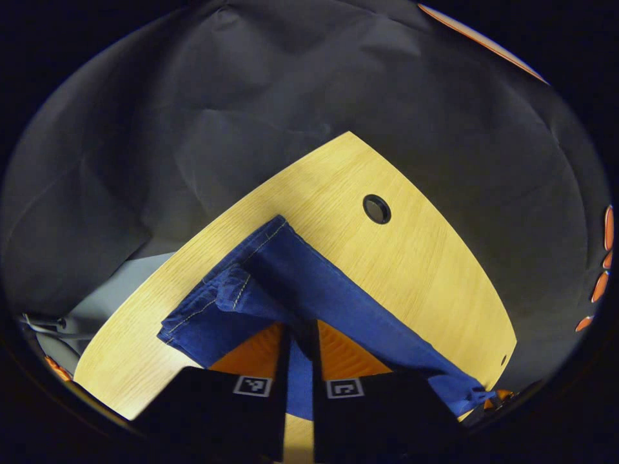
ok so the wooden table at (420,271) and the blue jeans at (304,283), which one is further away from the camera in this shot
The wooden table.

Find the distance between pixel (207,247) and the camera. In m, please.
Maybe 0.219 metres.

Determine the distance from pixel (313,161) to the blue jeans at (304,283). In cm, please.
I'd say 23.3 centimetres.

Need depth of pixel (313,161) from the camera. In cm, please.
Roughly 33.9 centimetres from the viewpoint.

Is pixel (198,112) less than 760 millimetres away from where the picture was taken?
yes

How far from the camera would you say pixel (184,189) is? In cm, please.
Around 55.6 centimetres.

